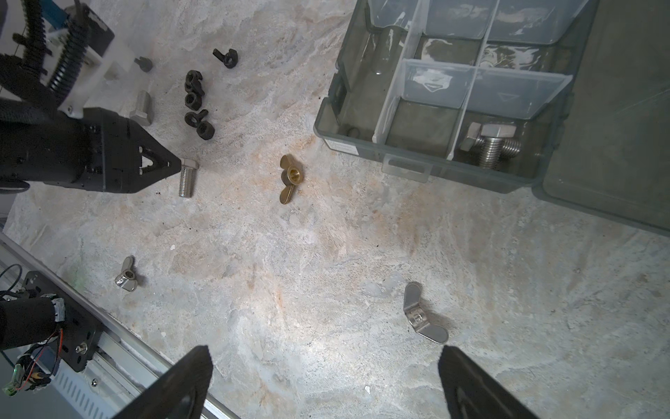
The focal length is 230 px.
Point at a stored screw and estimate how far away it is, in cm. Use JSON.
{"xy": [189, 164], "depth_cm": 33.4}
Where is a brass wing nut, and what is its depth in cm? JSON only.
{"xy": [291, 175], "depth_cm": 28.2}
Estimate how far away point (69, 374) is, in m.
0.358
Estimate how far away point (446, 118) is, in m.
0.249
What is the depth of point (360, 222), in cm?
26.3
